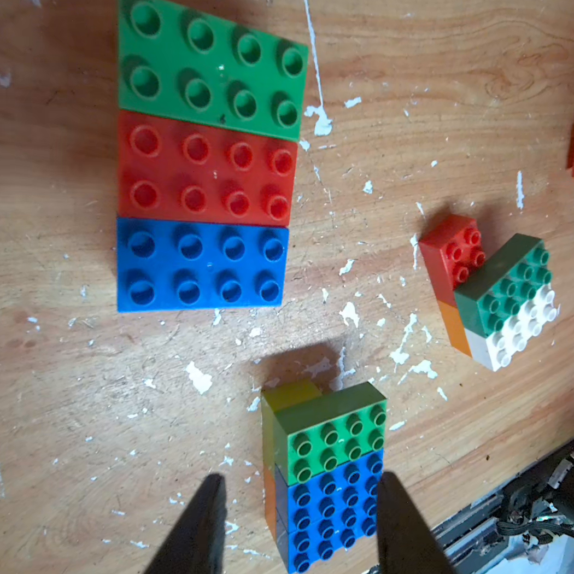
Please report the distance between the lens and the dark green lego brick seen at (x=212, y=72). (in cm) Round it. 12 cm.
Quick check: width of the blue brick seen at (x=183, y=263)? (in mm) 31 mm.
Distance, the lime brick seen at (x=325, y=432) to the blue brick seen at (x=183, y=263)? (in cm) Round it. 11 cm.
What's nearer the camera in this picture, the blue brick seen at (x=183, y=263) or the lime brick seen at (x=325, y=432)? The blue brick.
